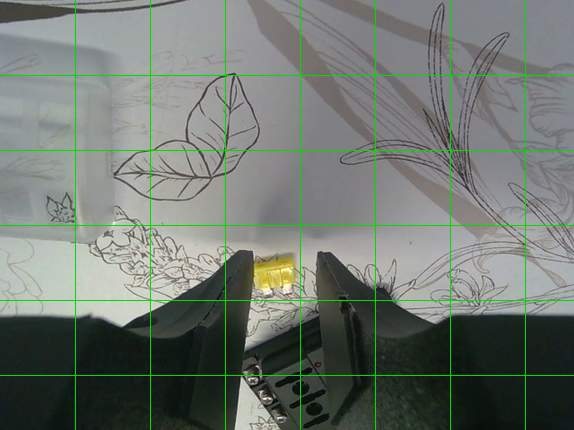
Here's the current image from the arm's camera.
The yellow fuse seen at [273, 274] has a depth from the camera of 16.6 centimeters.
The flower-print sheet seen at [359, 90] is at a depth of 14.6 centimeters.
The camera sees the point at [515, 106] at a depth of 15.4 centimeters.
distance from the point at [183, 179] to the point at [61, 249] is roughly 6.4 centimeters
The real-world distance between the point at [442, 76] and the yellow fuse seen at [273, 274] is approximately 11.4 centimeters.
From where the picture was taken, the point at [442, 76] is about 14.7 centimeters away.
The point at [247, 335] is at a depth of 17.8 centimeters.
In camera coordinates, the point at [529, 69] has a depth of 14.9 centimeters.
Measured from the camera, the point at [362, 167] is 15.6 centimeters away.
